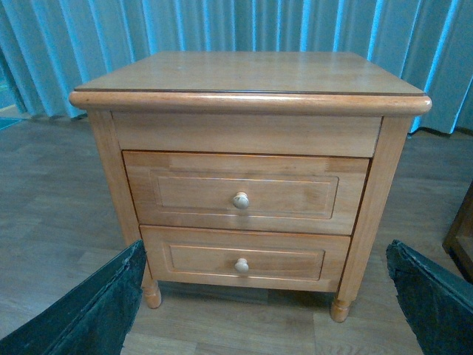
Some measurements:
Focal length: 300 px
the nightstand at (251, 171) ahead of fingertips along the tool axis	0.319m
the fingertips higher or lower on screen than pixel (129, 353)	higher
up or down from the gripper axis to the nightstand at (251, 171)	down
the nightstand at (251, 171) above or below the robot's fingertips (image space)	above
